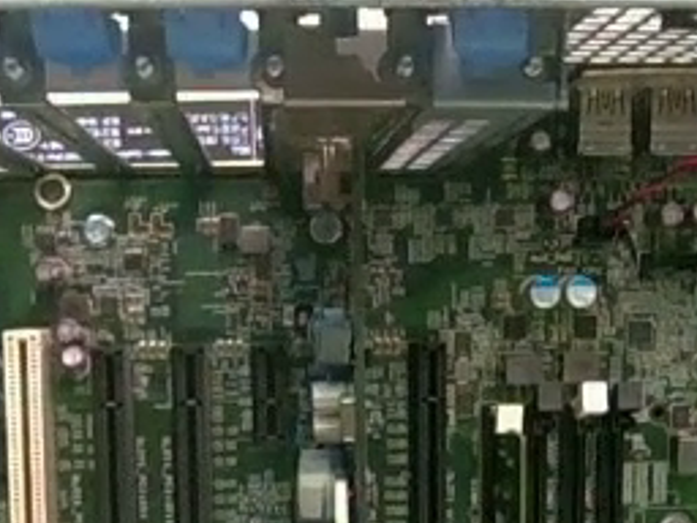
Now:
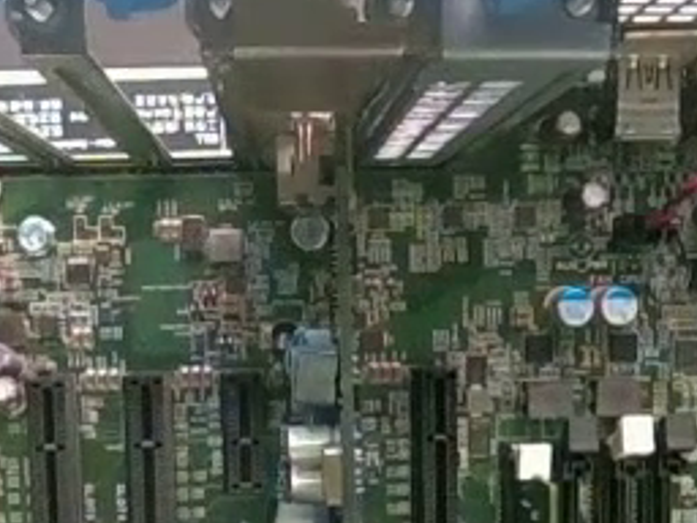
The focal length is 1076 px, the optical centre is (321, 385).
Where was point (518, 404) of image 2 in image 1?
[498, 373]
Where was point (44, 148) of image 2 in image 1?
[111, 157]
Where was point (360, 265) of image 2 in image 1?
[369, 256]
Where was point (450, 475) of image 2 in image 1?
[440, 432]
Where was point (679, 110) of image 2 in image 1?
[630, 131]
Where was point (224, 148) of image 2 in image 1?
[256, 159]
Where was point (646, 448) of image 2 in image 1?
[601, 408]
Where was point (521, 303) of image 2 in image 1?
[500, 289]
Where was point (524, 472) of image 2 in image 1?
[500, 427]
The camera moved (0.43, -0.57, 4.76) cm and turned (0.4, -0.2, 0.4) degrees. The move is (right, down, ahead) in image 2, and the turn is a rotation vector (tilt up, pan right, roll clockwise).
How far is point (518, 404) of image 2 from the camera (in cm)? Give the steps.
In image 1: (498, 373)
Lens distortion: small
Without the rotation = (498, 373) rotated by (-0.4, 0.2, -0.4) degrees = (502, 379)
Parallax in y = 379 - 404 = -25 px
Pixels from centre = 379 - 385 = -6 px
Depth = (focal length × move down - pixels from centre × move ahead) / parallax = (1076 × (-0.57) - (-6) × 4.76) / (-25) = (-613.32 - (-28.56)) / (-25) = -584.76 / (-25) = 23.4 cm
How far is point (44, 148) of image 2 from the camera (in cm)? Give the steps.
In image 1: (111, 157)
Lens distortion: small
Without the rotation = (111, 157) rotated by (-0.4, 0.2, -0.4) degrees = (114, 166)
Parallax in x = 114 - 44 = 70 px
Pixels from centre = 114 - 321 = -207 px
Depth = (focal length × move right - pixels from centre × move ahead) / parallax = (1076 × 0.43 - (-207) × 4.76) / 70 = (462.68 - (-985.32)) / 70 = 1448 / 70 = 20.7 cm
